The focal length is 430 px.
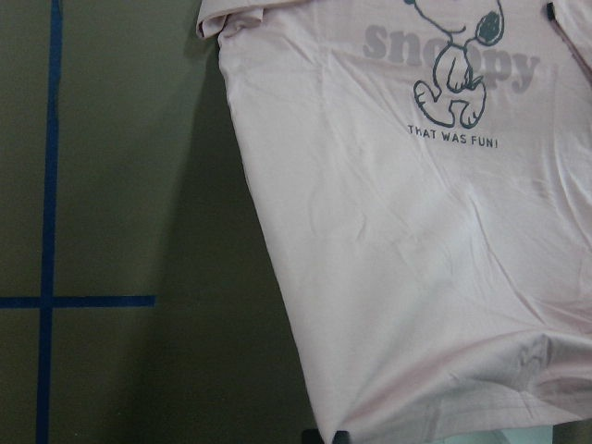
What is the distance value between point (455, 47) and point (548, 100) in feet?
0.43

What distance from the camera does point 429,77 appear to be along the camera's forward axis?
443 mm

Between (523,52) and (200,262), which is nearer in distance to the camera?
(200,262)

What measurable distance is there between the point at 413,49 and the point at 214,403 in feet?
1.33

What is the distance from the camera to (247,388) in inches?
16.61

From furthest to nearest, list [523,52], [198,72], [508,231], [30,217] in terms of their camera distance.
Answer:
[523,52]
[508,231]
[198,72]
[30,217]

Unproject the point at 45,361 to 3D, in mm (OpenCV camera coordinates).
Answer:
(-221, 121, 378)

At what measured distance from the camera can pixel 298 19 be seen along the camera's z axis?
1.337ft

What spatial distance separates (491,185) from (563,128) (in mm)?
126

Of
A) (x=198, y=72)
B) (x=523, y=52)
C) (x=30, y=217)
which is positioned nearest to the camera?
(x=30, y=217)

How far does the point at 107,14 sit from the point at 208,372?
0.35 metres

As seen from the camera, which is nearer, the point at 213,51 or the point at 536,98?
the point at 213,51

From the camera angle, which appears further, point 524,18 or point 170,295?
point 524,18

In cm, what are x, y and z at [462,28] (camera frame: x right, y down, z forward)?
(17.8, -21.0, 45.8)

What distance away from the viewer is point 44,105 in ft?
1.23

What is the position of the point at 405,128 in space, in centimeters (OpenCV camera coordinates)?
(10.9, -9.6, 42.9)

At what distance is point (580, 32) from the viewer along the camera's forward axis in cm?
49.7

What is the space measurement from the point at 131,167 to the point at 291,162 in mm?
153

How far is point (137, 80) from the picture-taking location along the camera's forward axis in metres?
0.40

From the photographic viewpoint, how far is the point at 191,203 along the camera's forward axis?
0.41 meters

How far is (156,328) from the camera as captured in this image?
1.323 ft

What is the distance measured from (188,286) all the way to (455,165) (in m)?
0.29

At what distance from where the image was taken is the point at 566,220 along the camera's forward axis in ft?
1.56
